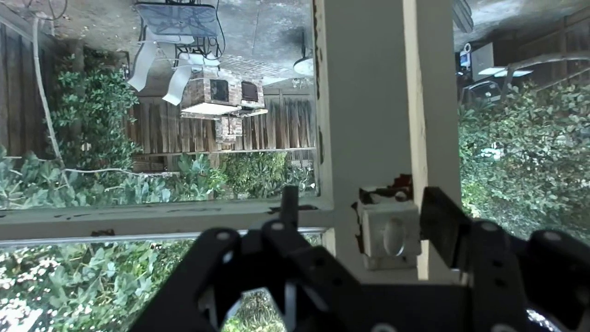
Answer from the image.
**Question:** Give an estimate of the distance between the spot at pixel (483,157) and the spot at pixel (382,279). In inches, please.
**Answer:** Roughly 101 inches.

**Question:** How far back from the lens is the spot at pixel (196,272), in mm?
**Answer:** Roughly 96 millimeters.

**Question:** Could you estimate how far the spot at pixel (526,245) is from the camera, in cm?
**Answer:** Roughly 12 centimeters.

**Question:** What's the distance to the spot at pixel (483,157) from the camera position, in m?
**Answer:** Roughly 2.41 meters.

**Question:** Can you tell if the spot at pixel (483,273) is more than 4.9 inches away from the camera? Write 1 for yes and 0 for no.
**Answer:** 0

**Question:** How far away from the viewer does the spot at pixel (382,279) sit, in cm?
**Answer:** Roughly 20 centimeters.

